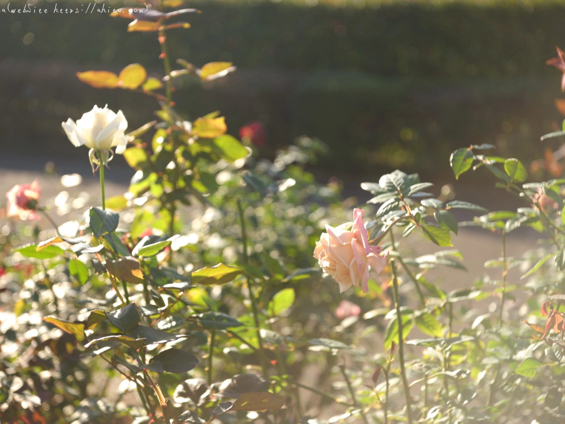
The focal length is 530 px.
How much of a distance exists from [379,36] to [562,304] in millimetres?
7140

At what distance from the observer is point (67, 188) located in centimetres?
507

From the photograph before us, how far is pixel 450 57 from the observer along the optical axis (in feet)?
25.2

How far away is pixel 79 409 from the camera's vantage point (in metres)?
1.16

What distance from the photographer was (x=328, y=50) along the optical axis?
7.86m

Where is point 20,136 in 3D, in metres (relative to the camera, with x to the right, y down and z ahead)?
(-4.07, -1.18, 8.11)

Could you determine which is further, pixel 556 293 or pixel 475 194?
pixel 475 194

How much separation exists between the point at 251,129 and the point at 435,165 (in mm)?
4387

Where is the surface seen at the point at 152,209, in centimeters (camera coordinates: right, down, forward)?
(-42, -1, 168)

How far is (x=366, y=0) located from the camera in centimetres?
780

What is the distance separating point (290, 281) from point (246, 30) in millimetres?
7240

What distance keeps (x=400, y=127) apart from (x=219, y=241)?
494cm

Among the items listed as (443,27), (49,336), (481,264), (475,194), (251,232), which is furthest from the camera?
(443,27)

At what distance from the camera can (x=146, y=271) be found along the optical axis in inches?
39.3

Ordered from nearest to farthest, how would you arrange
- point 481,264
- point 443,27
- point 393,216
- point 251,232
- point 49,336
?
point 393,216 → point 49,336 → point 251,232 → point 481,264 → point 443,27

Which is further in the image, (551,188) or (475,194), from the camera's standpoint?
(475,194)

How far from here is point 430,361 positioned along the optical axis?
1.18 meters

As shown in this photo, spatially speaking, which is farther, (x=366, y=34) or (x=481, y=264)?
(x=366, y=34)

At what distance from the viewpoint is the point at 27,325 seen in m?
1.42

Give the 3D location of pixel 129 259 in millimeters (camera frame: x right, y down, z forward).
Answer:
(-238, 74, 814)

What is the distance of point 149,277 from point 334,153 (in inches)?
225

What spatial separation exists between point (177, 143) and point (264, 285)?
0.40 metres

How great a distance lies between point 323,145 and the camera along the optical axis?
251 cm
